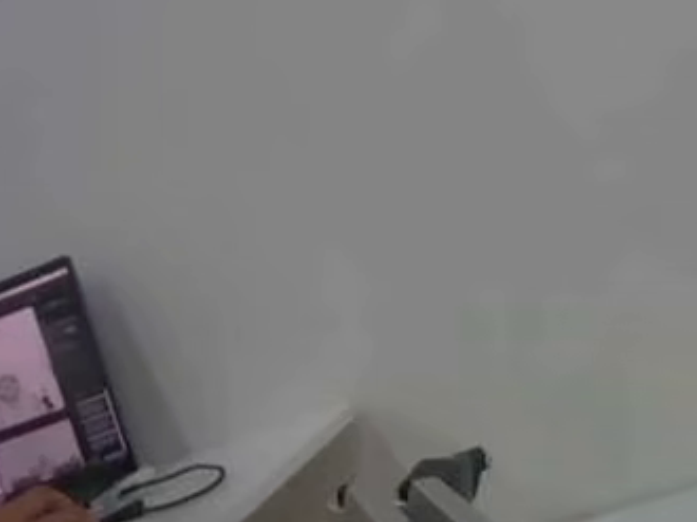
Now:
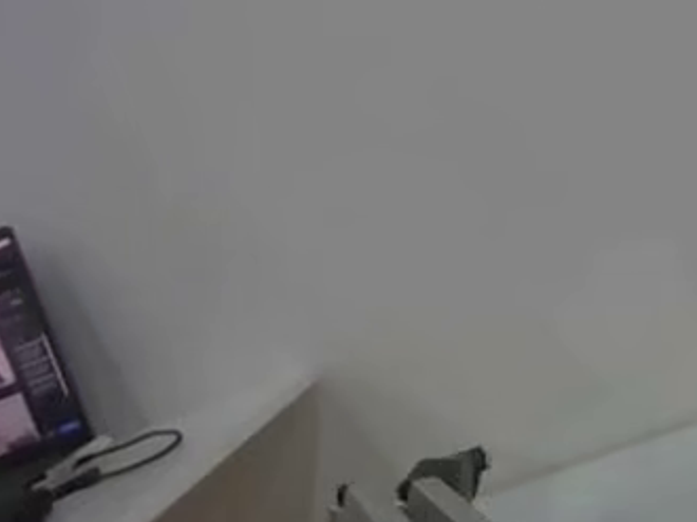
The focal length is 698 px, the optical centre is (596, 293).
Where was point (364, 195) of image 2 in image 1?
[410, 234]
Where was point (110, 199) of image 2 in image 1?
[164, 232]
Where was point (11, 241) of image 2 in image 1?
[68, 271]
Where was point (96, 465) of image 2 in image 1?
[140, 498]
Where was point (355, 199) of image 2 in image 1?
[402, 238]
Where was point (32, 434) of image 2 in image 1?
[78, 460]
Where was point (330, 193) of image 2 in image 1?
[377, 231]
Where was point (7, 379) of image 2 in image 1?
[57, 405]
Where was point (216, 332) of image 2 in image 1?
[259, 365]
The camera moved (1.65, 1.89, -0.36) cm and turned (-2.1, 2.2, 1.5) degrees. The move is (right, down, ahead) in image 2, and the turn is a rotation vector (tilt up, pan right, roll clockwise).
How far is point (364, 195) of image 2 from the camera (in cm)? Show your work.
In image 1: (410, 234)
Lens distortion: small
With the camera's turn undone = (410, 234) rotated by (2.1, -2.2, -1.5) degrees = (378, 213)
Disparity in y = 213 - 195 = 18 px
Pixels from centre = 213 - 293 = -80 px
Depth = (focal length * move down - pixels from centre * move ahead) / disparity = (698 * 1.89 - (-80) * (-0.36)) / 18 = (1319.22 - 28.8) / 18 = 1290.42 / 18 = 71.7 cm
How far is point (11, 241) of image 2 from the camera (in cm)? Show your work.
In image 1: (68, 271)
Lens distortion: too large to triangulate
Depth: about 72.8 cm
